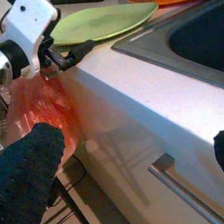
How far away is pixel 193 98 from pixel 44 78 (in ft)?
1.326

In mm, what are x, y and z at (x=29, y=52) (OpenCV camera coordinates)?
(-97, -70, 282)

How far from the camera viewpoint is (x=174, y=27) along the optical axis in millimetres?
384

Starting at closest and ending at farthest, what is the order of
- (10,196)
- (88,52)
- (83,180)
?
(10,196)
(88,52)
(83,180)

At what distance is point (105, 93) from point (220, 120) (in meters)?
0.163

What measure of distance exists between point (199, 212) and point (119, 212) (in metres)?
0.727

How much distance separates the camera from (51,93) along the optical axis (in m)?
0.548

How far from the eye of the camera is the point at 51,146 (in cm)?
9.2

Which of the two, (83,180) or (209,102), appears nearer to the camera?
(209,102)

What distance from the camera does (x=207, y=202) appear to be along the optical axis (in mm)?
231

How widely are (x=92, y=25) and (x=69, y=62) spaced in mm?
194

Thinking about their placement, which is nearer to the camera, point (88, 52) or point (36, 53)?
point (36, 53)

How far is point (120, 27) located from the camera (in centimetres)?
44.0

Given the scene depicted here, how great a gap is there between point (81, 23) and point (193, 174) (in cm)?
42.4

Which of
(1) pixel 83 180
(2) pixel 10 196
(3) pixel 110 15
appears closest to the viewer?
(2) pixel 10 196

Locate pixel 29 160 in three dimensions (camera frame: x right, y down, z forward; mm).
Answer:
(-26, 15, 76)

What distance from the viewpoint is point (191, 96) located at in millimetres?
234

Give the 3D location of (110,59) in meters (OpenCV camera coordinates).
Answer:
(-0.002, -0.078, 0.351)

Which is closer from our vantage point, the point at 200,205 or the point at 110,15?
the point at 200,205

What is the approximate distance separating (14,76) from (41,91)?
25.8 centimetres

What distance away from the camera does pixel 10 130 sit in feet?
1.801

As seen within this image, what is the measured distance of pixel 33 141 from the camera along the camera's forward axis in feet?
0.274

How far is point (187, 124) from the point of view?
0.676 feet
